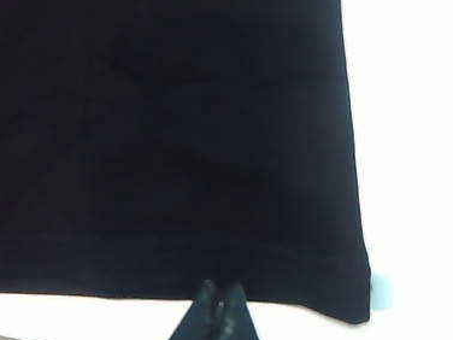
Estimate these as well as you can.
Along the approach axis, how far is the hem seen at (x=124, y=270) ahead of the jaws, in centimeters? Roughly 9.0 cm.
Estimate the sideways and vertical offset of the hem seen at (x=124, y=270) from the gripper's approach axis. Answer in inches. It's 2.1 in to the left and 3.8 in down.
